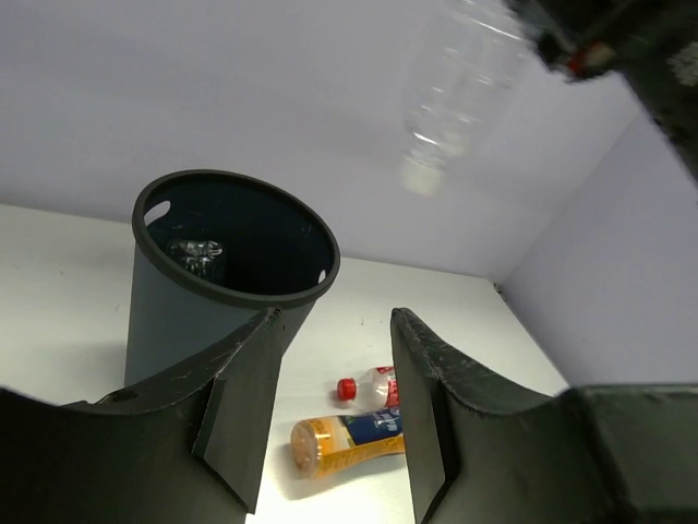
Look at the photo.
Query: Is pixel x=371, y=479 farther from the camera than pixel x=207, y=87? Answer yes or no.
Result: no
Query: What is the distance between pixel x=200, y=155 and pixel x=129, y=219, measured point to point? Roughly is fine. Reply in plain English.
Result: A straight line from pixel x=200, y=155 to pixel x=129, y=219 would be 17 cm long.
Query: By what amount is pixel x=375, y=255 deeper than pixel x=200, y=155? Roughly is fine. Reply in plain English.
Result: Along the optical axis, pixel x=375, y=255 is offset behind pixel x=200, y=155 by 26 cm.
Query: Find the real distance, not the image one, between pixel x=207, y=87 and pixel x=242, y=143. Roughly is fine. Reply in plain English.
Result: The vector from pixel x=207, y=87 to pixel x=242, y=143 has a length of 10 cm.
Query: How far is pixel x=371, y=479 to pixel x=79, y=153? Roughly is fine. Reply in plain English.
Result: The direct distance between pixel x=371, y=479 and pixel x=79, y=153 works out to 62 cm.
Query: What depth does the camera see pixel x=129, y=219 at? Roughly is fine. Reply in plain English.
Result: From the viewpoint of this photo, pixel x=129, y=219 is 73 cm away.
